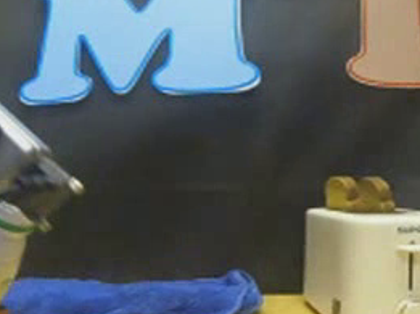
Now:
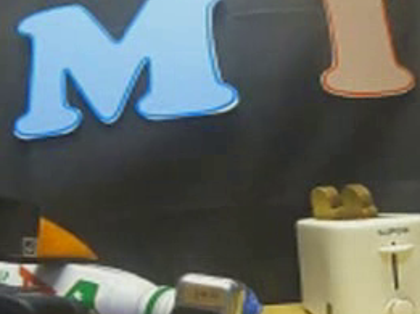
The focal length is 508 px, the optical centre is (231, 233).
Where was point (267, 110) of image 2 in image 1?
[288, 93]
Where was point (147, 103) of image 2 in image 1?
[163, 76]
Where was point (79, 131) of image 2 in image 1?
[88, 100]
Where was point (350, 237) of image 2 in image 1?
[367, 232]
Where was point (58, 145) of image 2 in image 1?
[64, 113]
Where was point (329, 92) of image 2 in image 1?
[353, 79]
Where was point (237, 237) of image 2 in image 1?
[240, 222]
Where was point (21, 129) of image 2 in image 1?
[27, 95]
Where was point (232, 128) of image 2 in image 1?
[248, 108]
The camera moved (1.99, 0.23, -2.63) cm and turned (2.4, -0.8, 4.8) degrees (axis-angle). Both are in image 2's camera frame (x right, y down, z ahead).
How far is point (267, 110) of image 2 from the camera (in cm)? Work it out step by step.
In image 1: (288, 93)
Lens distortion: too large to triangulate
Estimated depth ≈ 75.0 cm
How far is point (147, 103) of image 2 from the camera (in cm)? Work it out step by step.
In image 1: (163, 76)
Lens distortion: too large to triangulate
Estimated depth ≈ 76.4 cm
